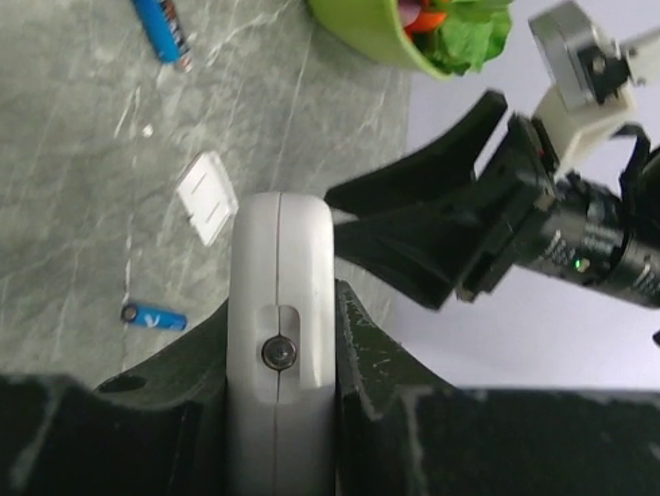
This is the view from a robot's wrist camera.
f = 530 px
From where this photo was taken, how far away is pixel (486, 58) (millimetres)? Maybe 639 millimetres.
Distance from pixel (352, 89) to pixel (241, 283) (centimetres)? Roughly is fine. I'd say 49 centimetres.
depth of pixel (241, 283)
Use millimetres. It's 89 millimetres away.
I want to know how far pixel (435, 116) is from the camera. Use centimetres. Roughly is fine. Approximately 82 centimetres.
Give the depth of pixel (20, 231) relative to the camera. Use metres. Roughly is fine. About 0.20 metres.
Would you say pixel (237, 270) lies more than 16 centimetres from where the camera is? No.
